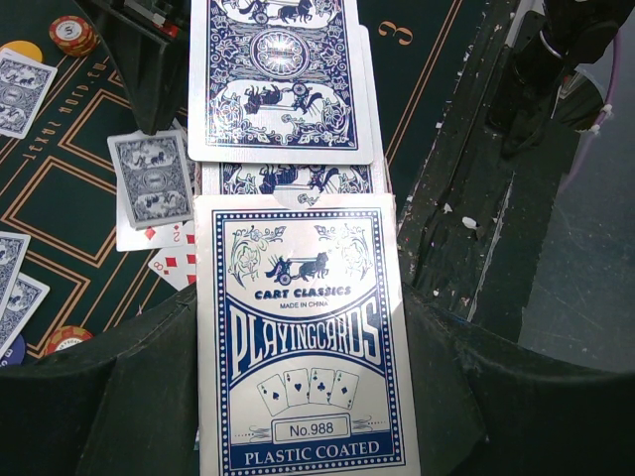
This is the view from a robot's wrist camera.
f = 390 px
What is the true 3D distance from the surface at [365, 277] to the card pack near [303, 337]? Reply in plain English. Roughly 1.1 inches.
In this picture, how far from the camera is the card pack near [303, 337]? Reply in plain English. Looks like 4.6 inches.
Estimate the distance that separates the surface at [91, 223] and the surface at [359, 335]. Reply in plain English. That's roughly 14.5 inches.
depth from camera for the surface at [188, 188]
Reply in plain English. Around 15.5 inches.
Could you check if the surface at [261, 417] is closer to the camera than 5 inches? Yes
Depth estimate for the surface at [359, 335], please. Reply in plain English. It's about 3.6 inches away.
